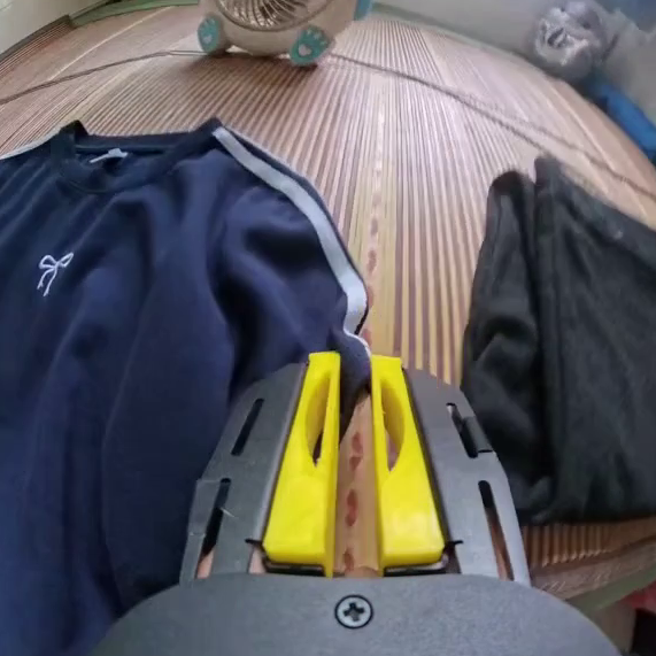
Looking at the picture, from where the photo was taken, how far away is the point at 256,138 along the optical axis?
338mm

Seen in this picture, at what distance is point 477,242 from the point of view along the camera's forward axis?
0.964ft

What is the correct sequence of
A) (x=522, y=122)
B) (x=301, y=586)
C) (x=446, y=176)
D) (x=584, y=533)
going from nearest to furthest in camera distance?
(x=301, y=586) → (x=584, y=533) → (x=446, y=176) → (x=522, y=122)

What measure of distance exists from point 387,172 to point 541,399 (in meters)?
0.275

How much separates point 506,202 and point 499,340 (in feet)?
0.583

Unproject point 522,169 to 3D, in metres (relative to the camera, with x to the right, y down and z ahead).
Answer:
(0.272, -0.240, 0.386)

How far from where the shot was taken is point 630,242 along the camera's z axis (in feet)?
0.876

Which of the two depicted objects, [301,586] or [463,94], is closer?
[301,586]

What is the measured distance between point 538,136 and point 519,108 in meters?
0.132

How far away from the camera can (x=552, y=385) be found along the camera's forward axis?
7.20 inches

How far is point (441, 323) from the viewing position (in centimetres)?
25.0

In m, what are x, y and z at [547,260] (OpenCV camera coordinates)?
(0.189, -0.065, 0.238)

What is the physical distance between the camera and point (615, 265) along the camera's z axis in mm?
258

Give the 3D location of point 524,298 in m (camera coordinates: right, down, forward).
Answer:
(0.163, -0.029, 0.237)

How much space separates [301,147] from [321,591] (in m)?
0.385

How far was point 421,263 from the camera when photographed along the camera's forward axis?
27.6 cm

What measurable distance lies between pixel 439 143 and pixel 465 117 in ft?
0.449

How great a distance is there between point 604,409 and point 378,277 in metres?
0.209

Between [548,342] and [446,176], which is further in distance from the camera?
[446,176]

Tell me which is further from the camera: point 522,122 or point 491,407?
point 522,122

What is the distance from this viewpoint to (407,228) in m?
0.294

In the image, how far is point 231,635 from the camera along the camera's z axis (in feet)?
0.119

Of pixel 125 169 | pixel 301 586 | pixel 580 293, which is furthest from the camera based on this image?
pixel 125 169
